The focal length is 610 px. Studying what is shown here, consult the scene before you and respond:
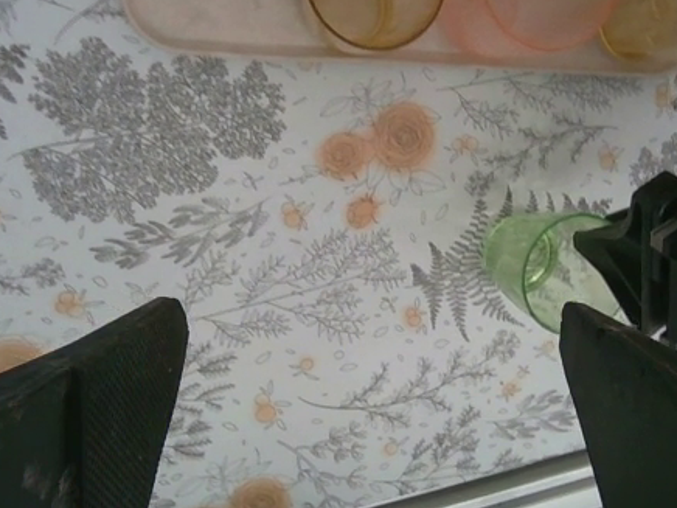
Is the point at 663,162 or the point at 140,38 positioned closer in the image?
the point at 140,38

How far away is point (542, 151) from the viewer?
0.42m

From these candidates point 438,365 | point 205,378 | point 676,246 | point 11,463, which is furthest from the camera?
point 438,365

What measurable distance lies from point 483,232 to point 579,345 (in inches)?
11.53

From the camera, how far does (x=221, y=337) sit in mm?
397

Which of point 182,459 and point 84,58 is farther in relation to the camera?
point 182,459

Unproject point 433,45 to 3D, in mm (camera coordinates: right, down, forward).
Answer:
(61, -133, 382)

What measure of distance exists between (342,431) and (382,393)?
1.49 inches

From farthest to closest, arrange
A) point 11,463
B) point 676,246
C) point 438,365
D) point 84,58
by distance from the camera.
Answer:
1. point 438,365
2. point 84,58
3. point 676,246
4. point 11,463

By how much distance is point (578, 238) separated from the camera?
359 millimetres

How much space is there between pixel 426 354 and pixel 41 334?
0.812ft

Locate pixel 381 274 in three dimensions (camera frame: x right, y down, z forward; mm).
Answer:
(29, 13, 409)

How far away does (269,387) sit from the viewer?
1.342 feet

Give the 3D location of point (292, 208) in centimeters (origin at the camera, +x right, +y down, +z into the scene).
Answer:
(-2.9, -2.9, 39.1)

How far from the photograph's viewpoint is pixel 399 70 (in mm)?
388

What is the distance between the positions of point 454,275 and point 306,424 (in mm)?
143

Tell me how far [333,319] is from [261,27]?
0.625 feet

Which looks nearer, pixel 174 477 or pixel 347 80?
pixel 347 80

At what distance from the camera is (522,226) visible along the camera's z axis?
0.38 metres

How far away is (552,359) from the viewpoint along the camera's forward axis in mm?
446

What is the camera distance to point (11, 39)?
34.5 centimetres

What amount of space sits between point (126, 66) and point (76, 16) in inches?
1.47

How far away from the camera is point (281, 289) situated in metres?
0.40
